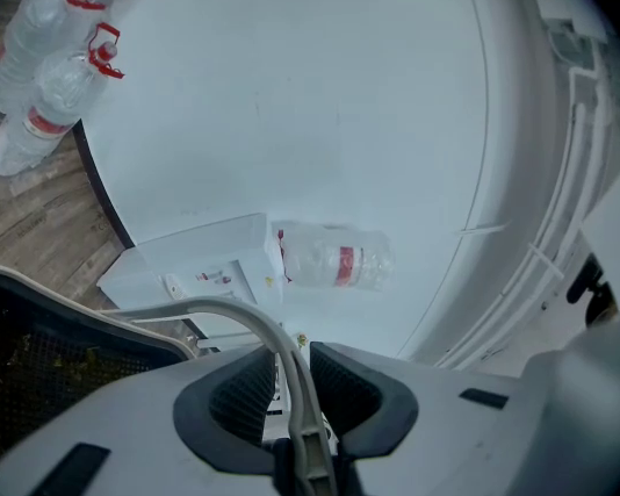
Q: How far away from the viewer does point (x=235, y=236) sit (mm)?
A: Roughly 632 mm.
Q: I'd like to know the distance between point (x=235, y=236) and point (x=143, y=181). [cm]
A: That's roughly 50.1 cm.
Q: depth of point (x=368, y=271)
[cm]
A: It's 71.1 cm away.
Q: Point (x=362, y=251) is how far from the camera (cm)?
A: 70.4 cm or so.
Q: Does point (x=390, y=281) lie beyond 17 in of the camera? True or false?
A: True.
